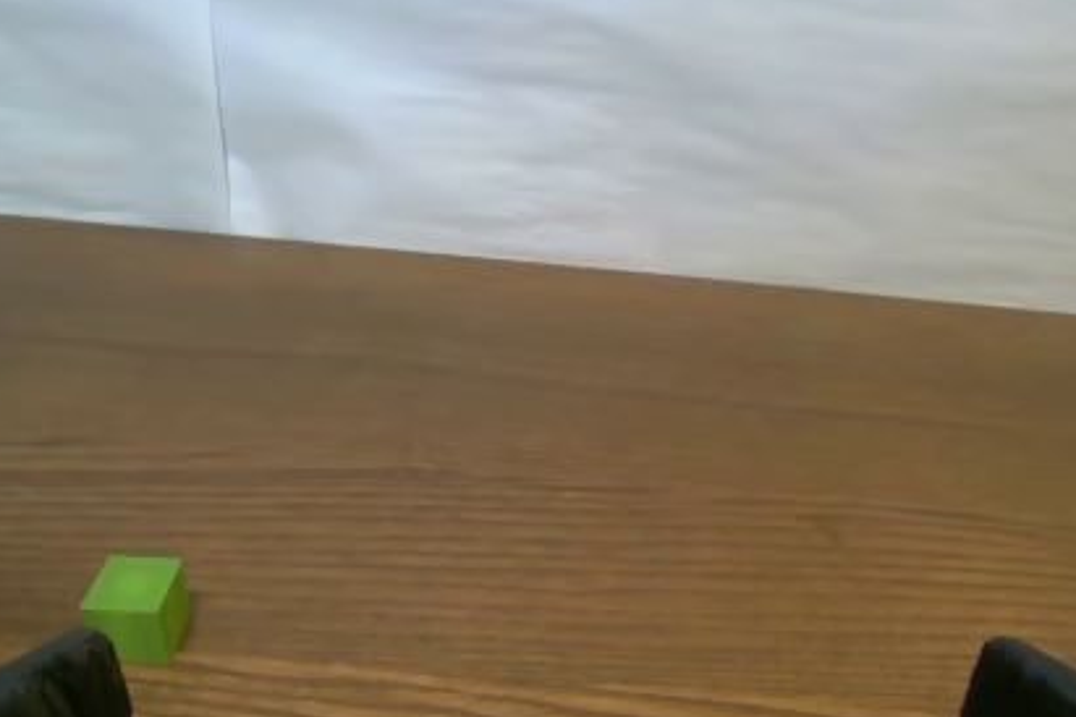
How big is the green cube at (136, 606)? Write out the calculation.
Physical span: about 3.6 cm
Endpoints: (133, 660), (139, 558)
Span in pixels = sqrt((139 - 133)^2 + (660 - 558)^2) = 102 px
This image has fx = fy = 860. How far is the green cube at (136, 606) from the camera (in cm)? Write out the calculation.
Depth = focal length * physical span / span in pixels = 860 * 3.6 / 102 = 30.4 cm
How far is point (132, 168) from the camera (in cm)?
60.9
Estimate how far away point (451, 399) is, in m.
0.472
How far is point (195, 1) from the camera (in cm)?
54.5
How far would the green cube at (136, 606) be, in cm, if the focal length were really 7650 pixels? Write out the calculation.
Depth = focal length * physical span / span in pixels = 7650 * 3.6 / 102 = 270.0 cm
